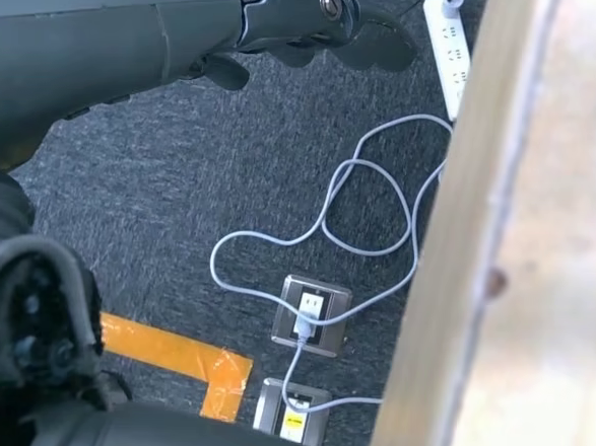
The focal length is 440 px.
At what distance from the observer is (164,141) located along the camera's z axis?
0.82 meters

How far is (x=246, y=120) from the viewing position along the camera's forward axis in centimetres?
82.6

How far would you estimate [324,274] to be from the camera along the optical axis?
798 millimetres

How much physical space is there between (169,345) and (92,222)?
267mm

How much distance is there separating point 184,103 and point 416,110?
442 mm

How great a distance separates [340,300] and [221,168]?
326mm

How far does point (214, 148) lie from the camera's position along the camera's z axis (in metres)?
0.82

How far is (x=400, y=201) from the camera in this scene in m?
0.81

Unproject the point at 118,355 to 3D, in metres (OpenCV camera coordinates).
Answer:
(-0.323, 0.238, 0.789)

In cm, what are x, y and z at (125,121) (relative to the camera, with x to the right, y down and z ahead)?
(-32.6, -19.3, 82.9)

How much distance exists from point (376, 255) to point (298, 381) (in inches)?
10.40

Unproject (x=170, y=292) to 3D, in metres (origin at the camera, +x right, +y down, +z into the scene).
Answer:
(-0.233, 0.126, 0.799)

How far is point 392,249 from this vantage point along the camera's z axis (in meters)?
0.80

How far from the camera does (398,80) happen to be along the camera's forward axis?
83.5cm

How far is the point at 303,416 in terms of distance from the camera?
76.1 cm

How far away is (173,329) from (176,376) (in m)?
0.08

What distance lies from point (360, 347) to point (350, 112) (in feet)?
1.43

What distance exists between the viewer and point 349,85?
83.3 centimetres
